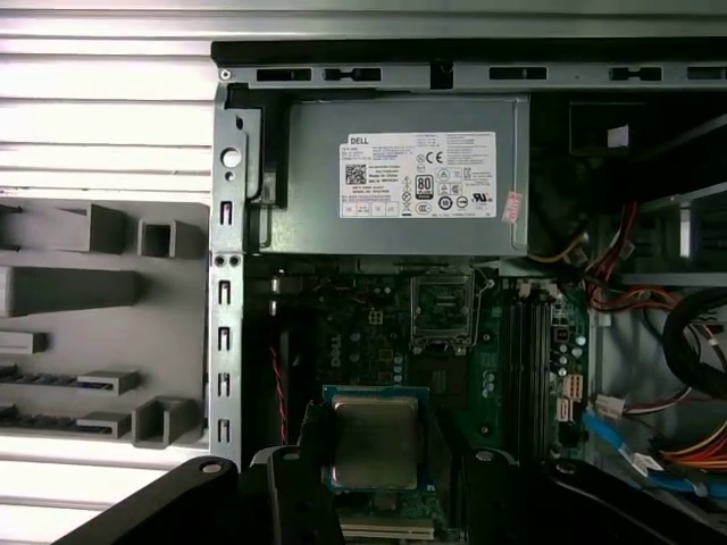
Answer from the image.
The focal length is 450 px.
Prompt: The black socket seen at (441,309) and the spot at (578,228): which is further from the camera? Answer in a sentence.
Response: Given the black socket seen at (441,309) and the spot at (578,228), the farther one from the lens is the black socket seen at (441,309).

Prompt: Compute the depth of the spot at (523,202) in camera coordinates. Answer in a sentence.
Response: By my estimate, the spot at (523,202) is 0.222 m from the camera.

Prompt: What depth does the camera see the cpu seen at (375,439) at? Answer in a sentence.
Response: The distance from the camera to the cpu seen at (375,439) is 0.154 m.

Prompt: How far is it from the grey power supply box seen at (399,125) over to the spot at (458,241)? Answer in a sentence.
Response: The actual distance between the grey power supply box seen at (399,125) and the spot at (458,241) is close to 0.065 m.

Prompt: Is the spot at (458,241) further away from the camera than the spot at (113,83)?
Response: Nope.

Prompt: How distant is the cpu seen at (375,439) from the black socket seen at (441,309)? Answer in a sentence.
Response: The distance of the black socket seen at (441,309) from the cpu seen at (375,439) is about 0.220 m.

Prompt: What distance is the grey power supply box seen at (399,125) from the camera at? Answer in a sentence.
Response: From where the picture was taken, the grey power supply box seen at (399,125) is about 0.224 m away.

